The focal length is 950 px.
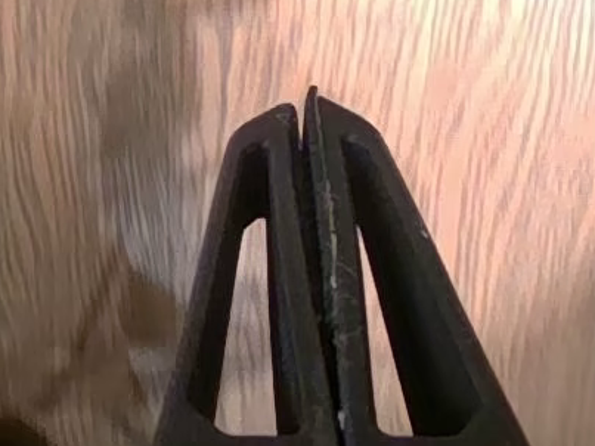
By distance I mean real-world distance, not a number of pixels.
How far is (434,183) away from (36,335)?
23.7 cm

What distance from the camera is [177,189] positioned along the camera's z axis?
49.0cm

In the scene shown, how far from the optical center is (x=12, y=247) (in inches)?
19.85

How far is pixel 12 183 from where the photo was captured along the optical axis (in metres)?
0.48

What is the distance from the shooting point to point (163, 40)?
1.472 feet

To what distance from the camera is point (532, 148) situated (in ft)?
1.58

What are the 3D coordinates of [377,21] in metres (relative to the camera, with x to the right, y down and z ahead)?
(0.036, -0.096, 0.448)

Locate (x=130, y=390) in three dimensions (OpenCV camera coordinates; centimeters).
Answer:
(-9.9, 9.6, 55.8)

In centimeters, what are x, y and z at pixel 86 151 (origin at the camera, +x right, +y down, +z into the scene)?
(-10.8, -3.7, 47.7)

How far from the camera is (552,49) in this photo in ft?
1.50

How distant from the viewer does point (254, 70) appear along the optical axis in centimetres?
45.8

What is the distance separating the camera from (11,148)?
18.66 inches

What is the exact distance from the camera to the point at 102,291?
0.52 meters

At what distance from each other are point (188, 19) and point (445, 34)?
122mm
